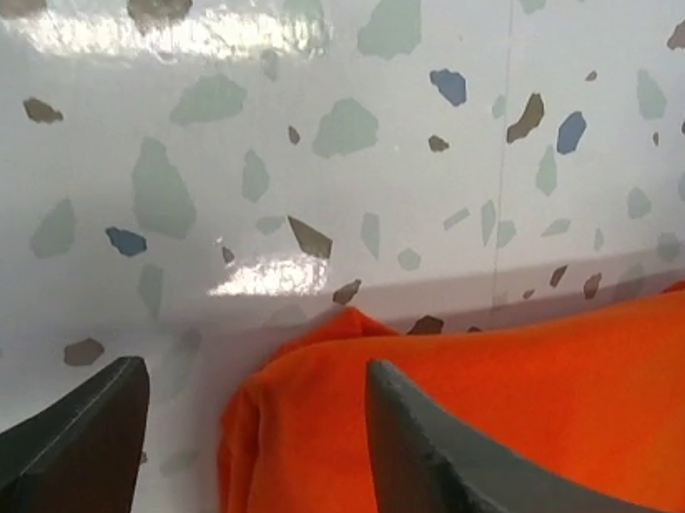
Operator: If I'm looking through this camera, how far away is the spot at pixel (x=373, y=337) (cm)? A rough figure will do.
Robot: The spot at pixel (x=373, y=337) sits about 19 cm away.
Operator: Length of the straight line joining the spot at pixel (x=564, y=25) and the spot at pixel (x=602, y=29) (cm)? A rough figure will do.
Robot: About 2 cm apart.
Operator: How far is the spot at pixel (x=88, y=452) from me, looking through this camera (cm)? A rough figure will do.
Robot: The camera is 10 cm from the spot at pixel (x=88, y=452).
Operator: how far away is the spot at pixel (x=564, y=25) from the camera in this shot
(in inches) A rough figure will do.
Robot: That's 9 in.
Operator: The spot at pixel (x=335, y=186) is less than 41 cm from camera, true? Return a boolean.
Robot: true
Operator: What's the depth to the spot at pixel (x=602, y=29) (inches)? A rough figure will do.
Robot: Approximately 9 in.
